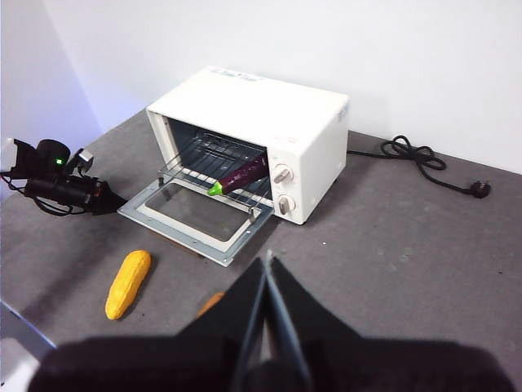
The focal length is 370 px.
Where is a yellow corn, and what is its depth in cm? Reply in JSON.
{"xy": [128, 283], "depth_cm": 64.6}
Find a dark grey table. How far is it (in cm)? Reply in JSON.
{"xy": [391, 245], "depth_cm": 69.7}
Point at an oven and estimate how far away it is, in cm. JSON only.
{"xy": [253, 106], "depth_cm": 70.8}
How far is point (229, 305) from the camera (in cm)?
9.2
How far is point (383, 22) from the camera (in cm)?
74.0
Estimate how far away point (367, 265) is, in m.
0.669
